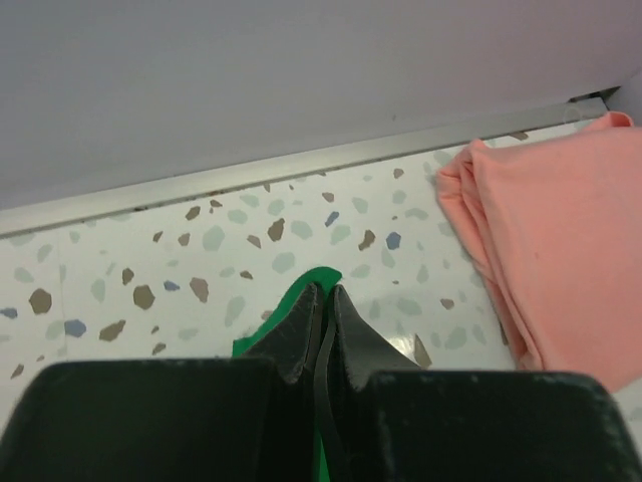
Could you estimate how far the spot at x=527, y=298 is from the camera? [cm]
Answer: Around 29.1 cm
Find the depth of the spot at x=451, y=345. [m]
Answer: Around 0.303 m
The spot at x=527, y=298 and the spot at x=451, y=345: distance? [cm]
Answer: Around 6.6 cm
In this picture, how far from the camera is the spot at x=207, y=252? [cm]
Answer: Around 30.6 cm
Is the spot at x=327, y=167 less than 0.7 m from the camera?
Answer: Yes
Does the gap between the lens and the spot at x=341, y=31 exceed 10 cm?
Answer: Yes
